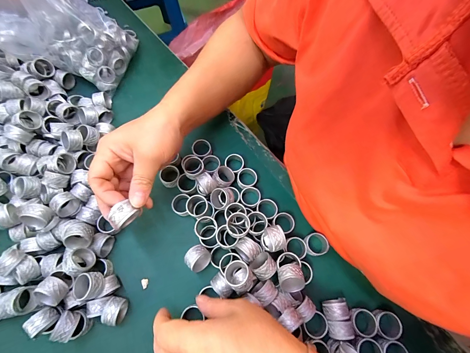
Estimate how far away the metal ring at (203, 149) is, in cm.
34.1
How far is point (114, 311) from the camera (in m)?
0.253
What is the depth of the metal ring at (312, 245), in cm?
29.5
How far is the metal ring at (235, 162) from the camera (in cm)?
33.3
